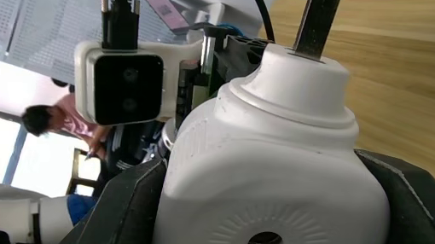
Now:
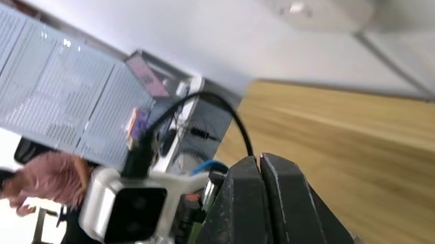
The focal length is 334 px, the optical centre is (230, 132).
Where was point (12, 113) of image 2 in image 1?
[35, 53]
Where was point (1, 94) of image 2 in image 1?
[22, 35]
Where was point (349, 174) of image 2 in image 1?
[380, 82]
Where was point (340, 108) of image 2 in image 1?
[372, 14]
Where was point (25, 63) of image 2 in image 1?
[41, 1]
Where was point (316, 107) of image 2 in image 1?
[344, 16]
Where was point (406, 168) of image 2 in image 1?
out of view
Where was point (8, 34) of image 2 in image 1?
out of view
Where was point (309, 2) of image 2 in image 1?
out of view
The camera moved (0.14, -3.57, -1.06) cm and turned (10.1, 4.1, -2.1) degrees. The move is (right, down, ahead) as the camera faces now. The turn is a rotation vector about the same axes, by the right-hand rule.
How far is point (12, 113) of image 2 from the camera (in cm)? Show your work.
Match in image 1: (35, 53)
Lens distortion: small
Corrected for the turn = (35, 53) rotated by (-10.1, -4.1, 2.1) degrees = (10, 104)
Disparity in y = 104 − 113 = -9 px, too small to triangulate
Estimated depth ≈ 130.9 cm
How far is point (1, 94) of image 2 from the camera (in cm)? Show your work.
Match in image 1: (22, 35)
Lens distortion: small
Corrected for the turn = (22, 35) rotated by (-10.1, -4.1, 2.1) degrees = (-1, 85)
Disparity in y = 85 − 94 = -9 px, too small to triangulate
Estimated depth ≈ 127.9 cm
